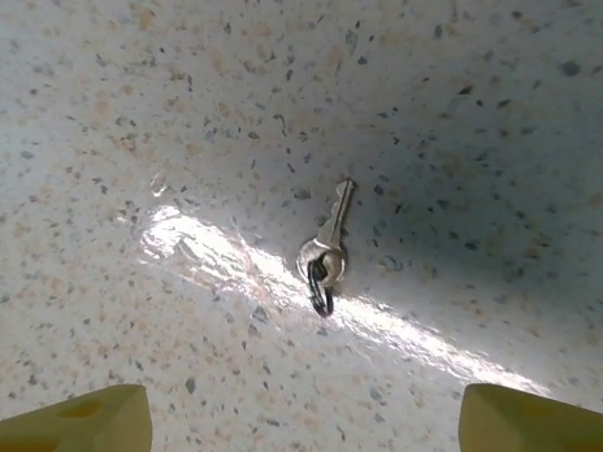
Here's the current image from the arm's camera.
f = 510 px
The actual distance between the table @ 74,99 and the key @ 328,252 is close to 0.088 m.
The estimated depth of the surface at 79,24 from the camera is 0.144 m.
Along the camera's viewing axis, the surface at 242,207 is 0.143 m out.
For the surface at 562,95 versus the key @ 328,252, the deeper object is the key @ 328,252.
